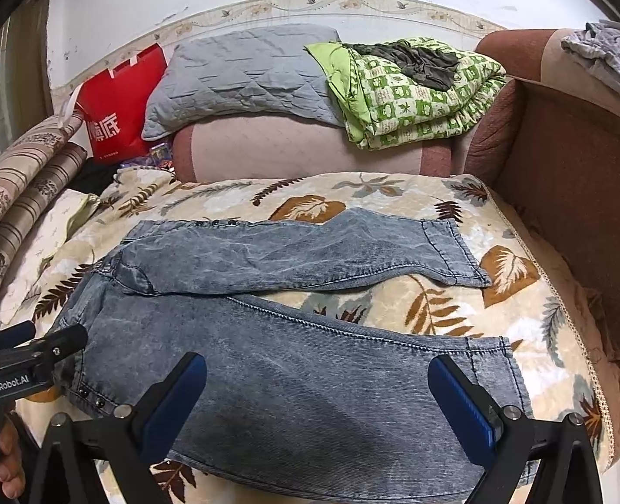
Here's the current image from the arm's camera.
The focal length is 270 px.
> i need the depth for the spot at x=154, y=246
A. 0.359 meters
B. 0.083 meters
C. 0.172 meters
A. 0.359 meters
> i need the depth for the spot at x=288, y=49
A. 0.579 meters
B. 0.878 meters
A. 0.579 meters
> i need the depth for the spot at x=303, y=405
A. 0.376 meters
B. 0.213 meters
B. 0.213 meters
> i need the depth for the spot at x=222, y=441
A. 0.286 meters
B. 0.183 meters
B. 0.183 meters
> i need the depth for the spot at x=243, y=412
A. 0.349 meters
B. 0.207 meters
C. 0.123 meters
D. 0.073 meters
B. 0.207 meters
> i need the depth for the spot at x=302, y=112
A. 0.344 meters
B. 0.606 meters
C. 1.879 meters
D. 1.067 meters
B. 0.606 meters
